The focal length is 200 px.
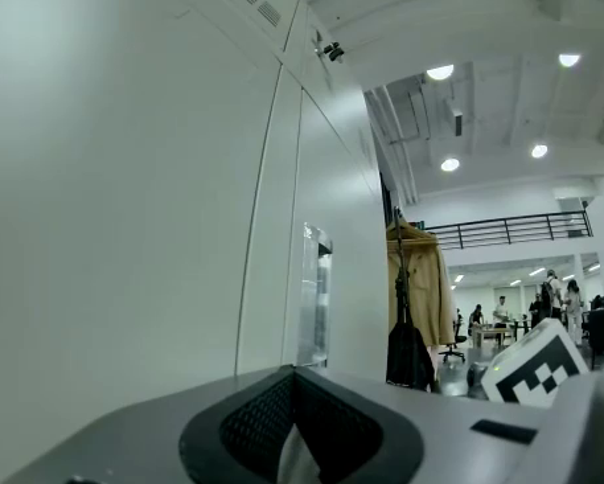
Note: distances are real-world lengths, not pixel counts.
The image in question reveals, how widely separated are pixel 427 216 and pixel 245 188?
21.221ft

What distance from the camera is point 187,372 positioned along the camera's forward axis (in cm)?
5.5

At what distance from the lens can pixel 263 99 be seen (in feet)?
0.40

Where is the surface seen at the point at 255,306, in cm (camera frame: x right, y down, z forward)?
(-2.2, 3.0, 8.9)

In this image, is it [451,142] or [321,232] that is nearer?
[321,232]

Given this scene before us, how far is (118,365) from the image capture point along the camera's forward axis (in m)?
0.04

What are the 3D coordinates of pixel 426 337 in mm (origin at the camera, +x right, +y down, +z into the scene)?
(744, 548, 994)

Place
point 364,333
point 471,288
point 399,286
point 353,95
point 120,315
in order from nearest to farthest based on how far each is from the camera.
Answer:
point 120,315 < point 364,333 < point 353,95 < point 399,286 < point 471,288

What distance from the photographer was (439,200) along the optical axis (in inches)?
211.51

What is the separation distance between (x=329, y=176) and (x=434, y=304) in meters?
1.23

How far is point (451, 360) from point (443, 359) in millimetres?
163

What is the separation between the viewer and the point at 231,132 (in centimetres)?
9.4

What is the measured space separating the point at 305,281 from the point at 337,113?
9.97 inches

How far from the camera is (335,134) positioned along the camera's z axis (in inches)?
8.99

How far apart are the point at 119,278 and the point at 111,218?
0.02 meters

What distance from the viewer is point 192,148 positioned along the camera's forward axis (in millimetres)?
74

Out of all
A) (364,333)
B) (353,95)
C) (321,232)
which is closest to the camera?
(321,232)

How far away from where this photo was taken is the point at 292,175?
0.14m

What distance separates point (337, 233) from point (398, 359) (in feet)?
2.91

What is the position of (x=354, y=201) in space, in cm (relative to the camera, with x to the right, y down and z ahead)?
(6.5, -5.1, 24.4)

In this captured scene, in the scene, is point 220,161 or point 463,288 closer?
point 220,161

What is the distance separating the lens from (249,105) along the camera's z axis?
0.11 m

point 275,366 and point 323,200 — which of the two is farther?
point 323,200
